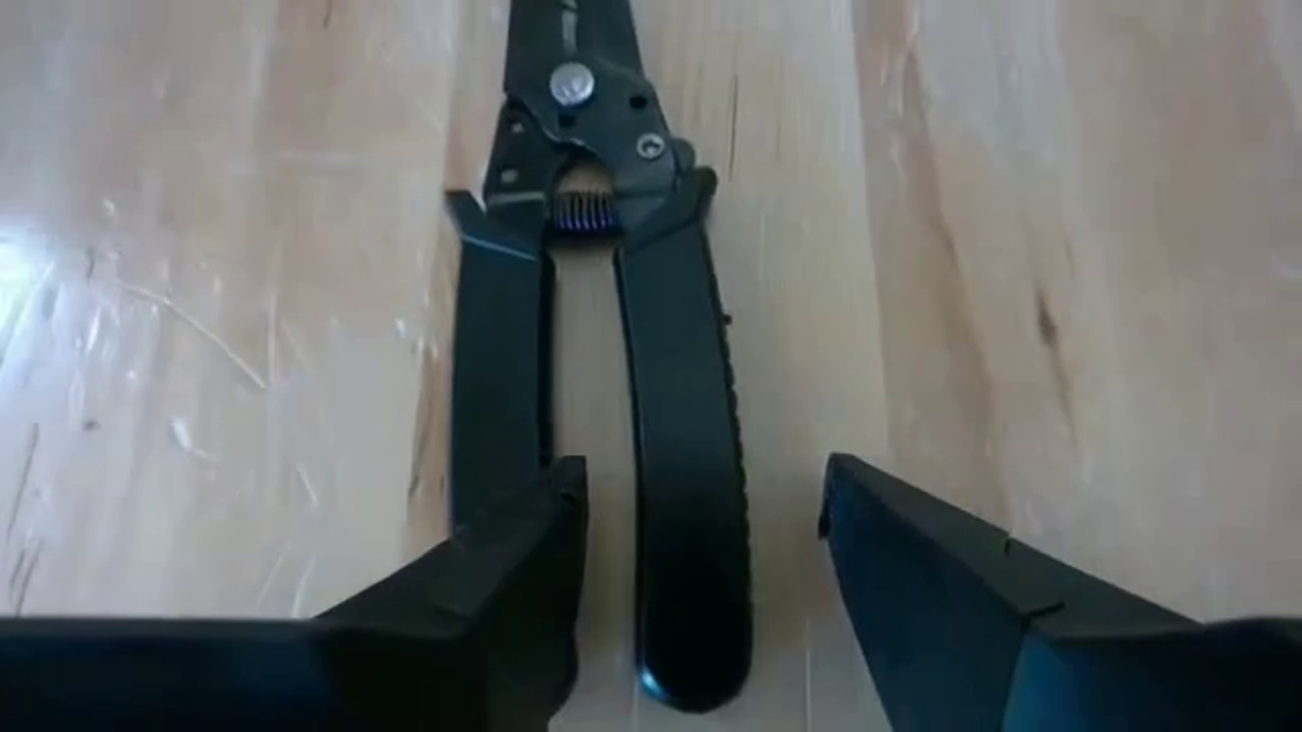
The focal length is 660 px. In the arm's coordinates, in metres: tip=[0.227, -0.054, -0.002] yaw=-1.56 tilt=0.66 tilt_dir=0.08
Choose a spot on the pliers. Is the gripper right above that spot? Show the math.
Pliers: pixel (686, 407)
Where the gripper would land: (716, 486)
Error right in the image ~ -0.004 m
Error up in the image ~ 0.014 m
Image right, in the arm's axes = (cos(yaw), sin(yaw)) = (cos(-1.56), sin(-1.56)) = (0.011, -1.000)
Image up, in the arm's axes = (-sin(yaw), cos(yaw)) = (1.000, 0.011)
Move = error right * image right + error up * image up = -0.004 * (0.011, -1.000) + 0.014 * (1.000, 0.011) = (0.014, 0.004) m
New position = tip + move = (0.227, -0.054) + (0.014, 0.004) = (0.241, -0.050) m
Length of the move = sqrt(0.014**2 + 0.004**2) = 0.015 m
Lined up (within 0.02 m)? 0.015 < 0.02, so yes
